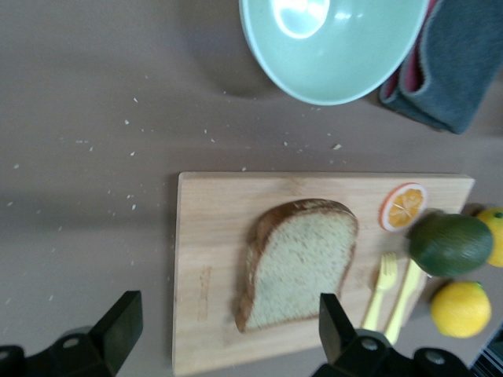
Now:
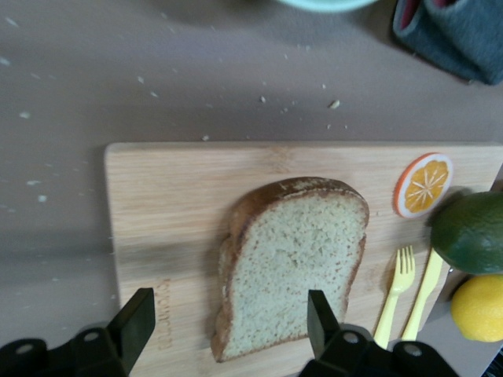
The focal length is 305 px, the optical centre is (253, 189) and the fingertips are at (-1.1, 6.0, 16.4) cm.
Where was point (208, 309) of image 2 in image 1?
[235, 292]
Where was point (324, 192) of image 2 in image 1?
[325, 210]
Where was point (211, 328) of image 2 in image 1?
[236, 307]
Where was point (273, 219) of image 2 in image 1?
[289, 228]
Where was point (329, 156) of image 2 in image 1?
[331, 184]
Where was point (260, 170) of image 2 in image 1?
[281, 193]
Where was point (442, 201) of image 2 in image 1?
[419, 219]
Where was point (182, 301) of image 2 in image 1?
[218, 285]
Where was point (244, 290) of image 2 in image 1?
[264, 279]
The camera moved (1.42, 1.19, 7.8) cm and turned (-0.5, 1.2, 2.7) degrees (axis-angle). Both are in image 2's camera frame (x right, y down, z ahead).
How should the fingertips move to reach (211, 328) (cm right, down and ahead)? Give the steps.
Same point in image 1: (236, 307)
Lens distortion: small
With the camera's turn undone = (236, 307) rotated by (0.5, -1.2, -2.7) degrees = (235, 305)
Shift in x = 235 - 211 = 24 px
Pixels from centre = 235 - 253 = -18 px
Depth = (focal length × move right - pixels from centre × move ahead) / shift = (305 × 1.42 - (-18) × 7.8) / 24 = (433.1 - (-140.4)) / 24 = 573.5 / 24 = 23.9 cm
Right of the camera = (x - centre x) × depth / focal length = (211 - 253) × 23.9 / 305 = -3.3 cm
Down from the camera = (y - centre y) × depth / focal length = (328 - 189) × 23.9 / 305 = 10.9 cm
Offset = (right, down, depth) - fingertips = (-3.3, 10.9, 23.9) - (-1.1, 6.0, 16.4) = (-2.2, 4.9, 7.5) cm
Between the fingers? no
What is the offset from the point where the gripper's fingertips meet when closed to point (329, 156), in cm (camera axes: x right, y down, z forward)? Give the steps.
Same point in image 1: (331, 184)
Lens distortion: small
With the camera's turn undone = (331, 184) rotated by (0.5, -1.2, -2.7) degrees = (324, 178)
Shift in y = 178 - 156 = 22 px
Pixels from centre = 178 - 189 = -11 px
Depth = (focal length × move down - pixels from centre × move ahead) / shift = (305 × 1.19 - (-11) × 7.8) / 22 = (362.95 - (-85.8)) / 22 = 448.75 / 22 = 20.4 cm
Right of the camera = (x - centre x) × depth / focal length = (329 - 253) × 20.4 / 305 = 5.1 cm
Down from the camera = (y - centre y) × depth / focal length = (156 - 189) × 20.4 / 305 = -2.2 cm
Offset = (right, down, depth) - fingertips = (5.1, -2.2, 20.4) - (-1.1, 6.0, 16.4) = (6.2, -8.2, 4.0) cm
Between the fingers? no
